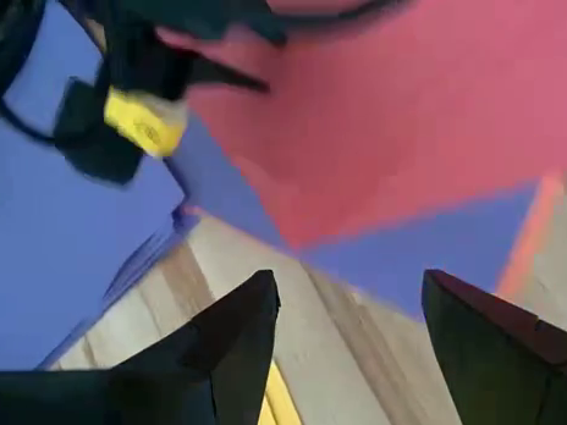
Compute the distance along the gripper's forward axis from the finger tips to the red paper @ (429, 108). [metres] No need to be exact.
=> 0.13 m.
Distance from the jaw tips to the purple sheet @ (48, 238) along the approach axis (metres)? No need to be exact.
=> 0.22 m.
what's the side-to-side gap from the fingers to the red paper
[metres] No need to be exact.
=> 0.05 m right.
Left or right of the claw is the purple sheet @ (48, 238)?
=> Left.
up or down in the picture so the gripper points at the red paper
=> Up.
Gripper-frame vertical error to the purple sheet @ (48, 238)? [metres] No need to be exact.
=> 0.08 m down.
